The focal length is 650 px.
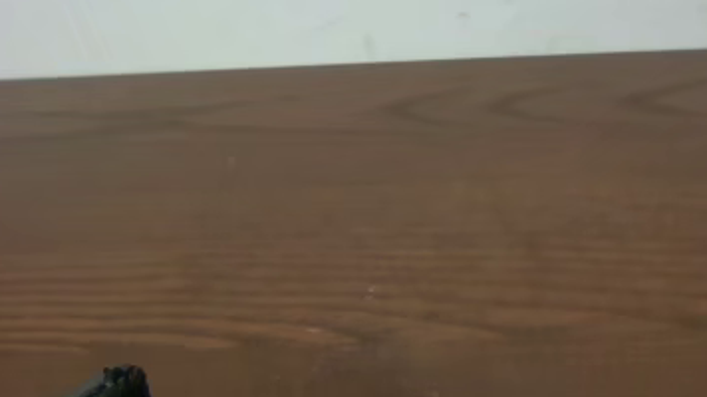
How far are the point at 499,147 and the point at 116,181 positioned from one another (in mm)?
278

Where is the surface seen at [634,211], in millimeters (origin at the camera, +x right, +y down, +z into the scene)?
(175, 8, 384)

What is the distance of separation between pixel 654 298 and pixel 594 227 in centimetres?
6.5

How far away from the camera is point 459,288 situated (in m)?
0.350

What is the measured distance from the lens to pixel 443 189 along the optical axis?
429 millimetres

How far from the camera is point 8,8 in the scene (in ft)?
2.074

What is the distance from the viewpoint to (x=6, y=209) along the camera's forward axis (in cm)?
47.5

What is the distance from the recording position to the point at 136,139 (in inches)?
21.29

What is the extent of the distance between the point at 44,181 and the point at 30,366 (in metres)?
0.192

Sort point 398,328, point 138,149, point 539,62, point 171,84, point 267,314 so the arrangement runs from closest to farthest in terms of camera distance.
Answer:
point 398,328 < point 267,314 < point 138,149 < point 539,62 < point 171,84

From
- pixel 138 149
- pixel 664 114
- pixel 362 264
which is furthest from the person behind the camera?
pixel 138 149

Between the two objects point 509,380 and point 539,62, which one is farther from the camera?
point 539,62

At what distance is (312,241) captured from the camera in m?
0.403

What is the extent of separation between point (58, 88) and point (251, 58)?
183 mm

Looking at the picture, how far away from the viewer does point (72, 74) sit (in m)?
0.664

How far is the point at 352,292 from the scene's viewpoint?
361mm

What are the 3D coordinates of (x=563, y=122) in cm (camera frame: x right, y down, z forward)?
(16.3, -5.9, 48.4)

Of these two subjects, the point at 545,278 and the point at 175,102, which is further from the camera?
the point at 175,102

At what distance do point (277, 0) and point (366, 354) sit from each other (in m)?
0.379

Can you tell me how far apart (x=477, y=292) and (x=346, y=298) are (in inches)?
2.80

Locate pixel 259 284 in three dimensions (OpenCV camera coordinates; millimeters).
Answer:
(-51, 48, 376)

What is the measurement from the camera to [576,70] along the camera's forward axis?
21.80 inches

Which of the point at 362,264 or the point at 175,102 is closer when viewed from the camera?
the point at 362,264
